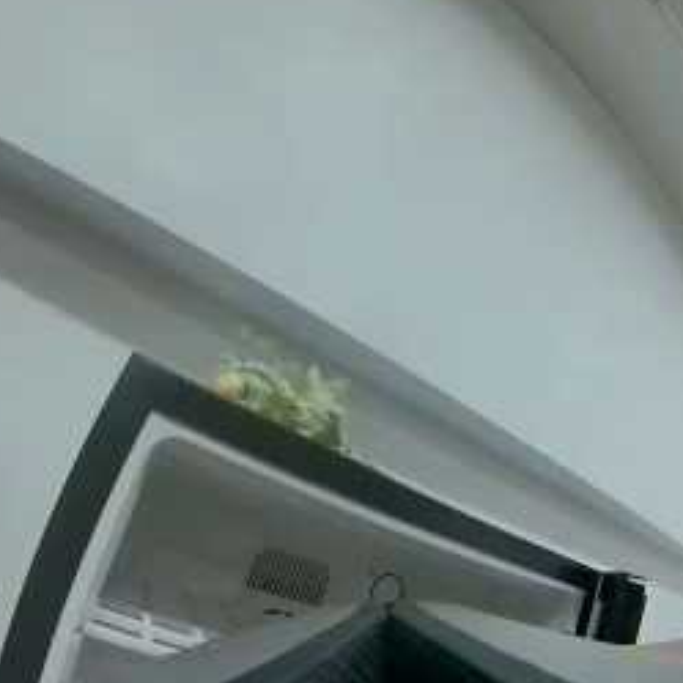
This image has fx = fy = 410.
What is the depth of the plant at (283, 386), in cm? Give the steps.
True size ≈ 13.5 cm
Edge pixels: (228, 359), (344, 417)
Size in pixels = √((344 − 228)² + (417 − 359)²) = 130 px
Distance from the camera = focal length × true size ÷ size in pixels = 410 × 13.5 ÷ 130 = 42.6 cm
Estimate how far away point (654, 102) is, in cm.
130.0
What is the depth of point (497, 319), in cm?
87.1
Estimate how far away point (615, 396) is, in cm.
110.3
